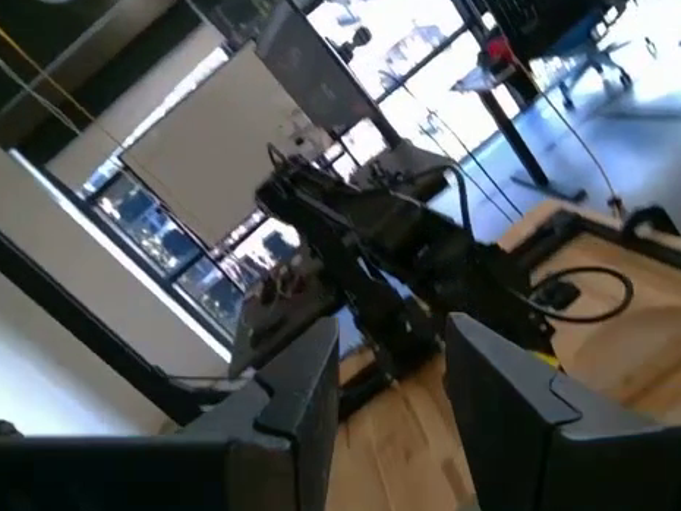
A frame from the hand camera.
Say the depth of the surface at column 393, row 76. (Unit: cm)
Roughly 348.0 centimetres from the viewpoint.
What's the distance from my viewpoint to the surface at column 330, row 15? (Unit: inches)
133.4 inches or so.
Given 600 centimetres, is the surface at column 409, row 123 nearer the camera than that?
yep
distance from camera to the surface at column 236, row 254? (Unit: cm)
348.1 centimetres.
